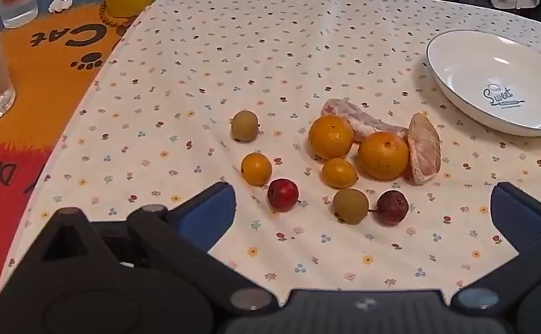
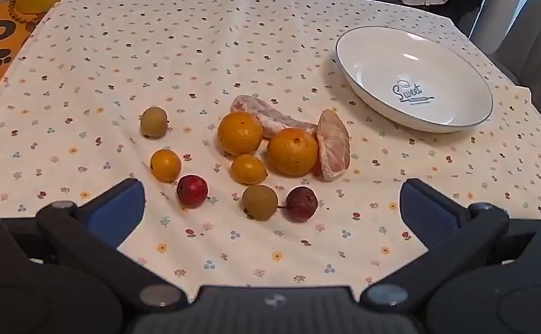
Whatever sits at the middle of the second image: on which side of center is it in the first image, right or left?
Right.
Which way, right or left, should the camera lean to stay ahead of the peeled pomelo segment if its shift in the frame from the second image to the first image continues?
Right.
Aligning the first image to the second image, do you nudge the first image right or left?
Left.
